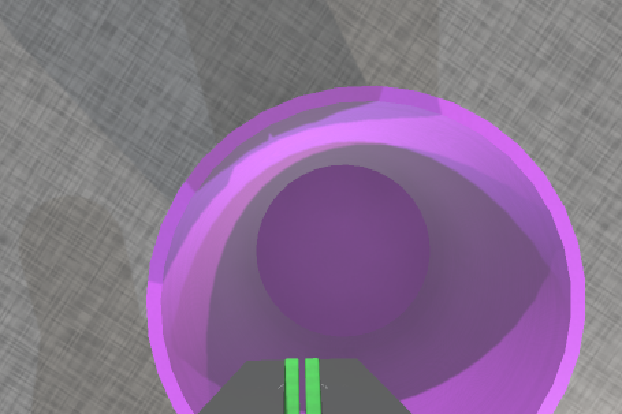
distance from fingertips to the cup (cm):
10.2
forward gap from fingertips along the tool axis to the point at 424,82 (cm):
12.0
distance, fingertips to the point at 198,131 (cm):
11.9
fingertip-to-point at 424,82 lateral offset (cm; use signs: + is right):
4.2
